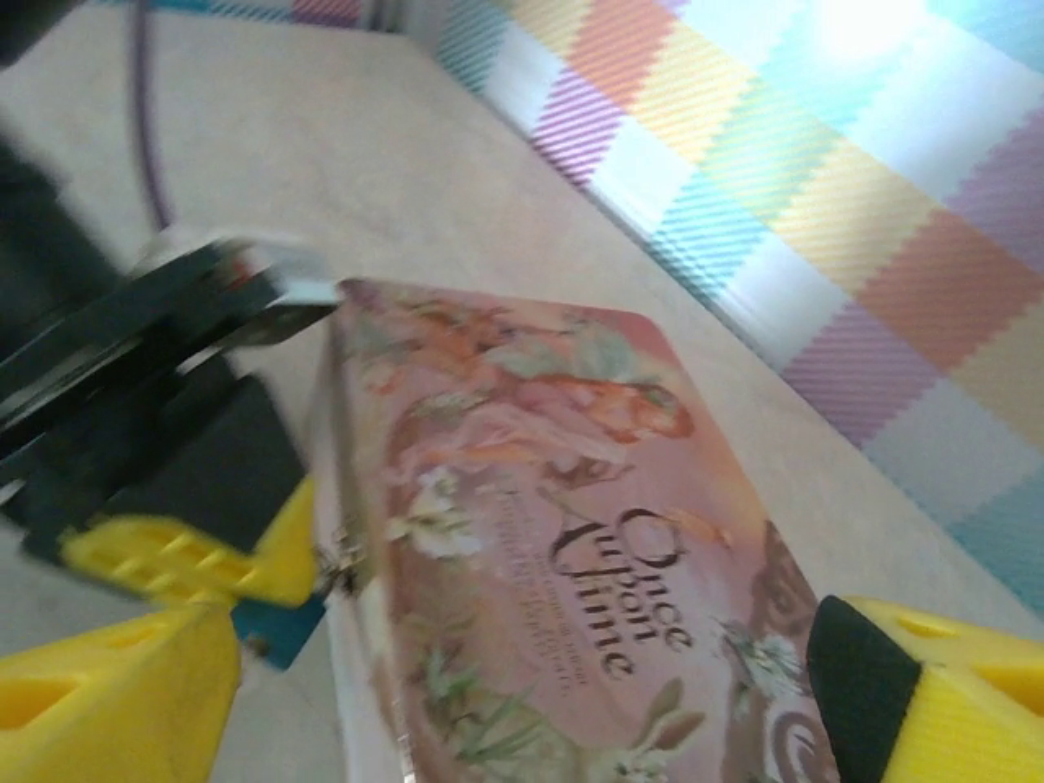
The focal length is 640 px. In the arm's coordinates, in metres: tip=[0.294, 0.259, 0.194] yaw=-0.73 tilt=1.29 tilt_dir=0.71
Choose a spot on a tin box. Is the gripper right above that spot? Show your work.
Tin box: at (555, 490)
Going straight down, the gripper lands: below the image
Offset right in the image: about 0.056 m
Offset up in the image: about 0.110 m
Image right, in the arm's axes = (cos(yaw), sin(yaw)) = (cos(-0.73), sin(-0.73)) = (0.745, -0.667)
Image up, in the arm's axes = (-sin(yaw), cos(yaw)) = (0.667, 0.745)
Move = offset right * image right + offset up * image up = 0.056 * (0.745, -0.667) + 0.110 * (0.667, 0.745) = (0.115, 0.045) m
Goal = tip + move = (0.294, 0.259) + (0.115, 0.045) = (0.409, 0.304) m
Length of the move = sqrt(0.115^2 + 0.045^2) = 0.123 m
Lined up (within 0.02 m)? 0.123 >= 0.02, so no
